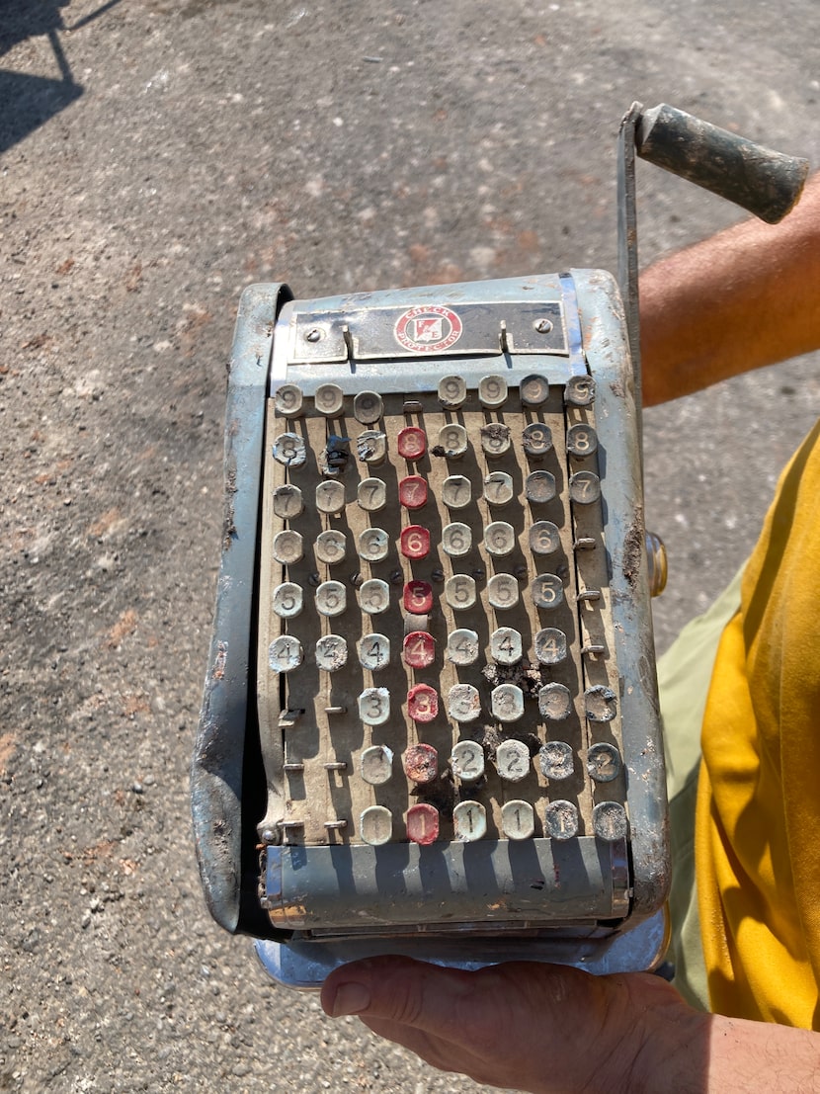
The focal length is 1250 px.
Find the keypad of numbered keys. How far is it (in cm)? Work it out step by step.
Pixel: (441, 615)
Endpoints: (408, 381), (463, 838)
Apparent size = sqrt((463 - 408)^2 + (838 - 381)^2) = 460 px
Physical size ≈ 17.1 cm
Depth = focal length * physical size / apparent size = 1250 * 17.1 / 460 = 46.5 cm
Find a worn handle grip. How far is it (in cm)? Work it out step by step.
Pixel: (720, 162)
Endpoints: (637, 125), (799, 195)
Apparent size = sqrt((799 - 637)^2 + (195 - 125)^2) = 176 px
Physical size ≈ 7.1 cm
Depth = focal length * physical size / apparent size = 1250 * 7.1 / 176 = 50.4 cm
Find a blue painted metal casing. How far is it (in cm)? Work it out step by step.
Pixel: (411, 867)
Endpoints: (428, 954), (433, 287)
Apparent size = sqrt((433 - 428)^2 + (954 - 287)^2) = 667 px
Physical size ≈ 25.1 cm
Depth = focal length * physical size / apparent size = 1250 * 25.1 / 667 = 47.0 cm
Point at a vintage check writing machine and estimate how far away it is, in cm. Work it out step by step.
Pixel: (449, 616)
Endpoints: (382, 951), (632, 111)
Apparent size = sqrt((632 - 382)^2 + (951 - 111)^2) = 876 px
Physical size ≈ 32.9 cm
Depth = focal length * physical size / apparent size = 1250 * 32.9 / 876 = 46.9 cm
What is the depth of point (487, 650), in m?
0.46
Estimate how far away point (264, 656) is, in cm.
47.3
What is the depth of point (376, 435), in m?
0.48
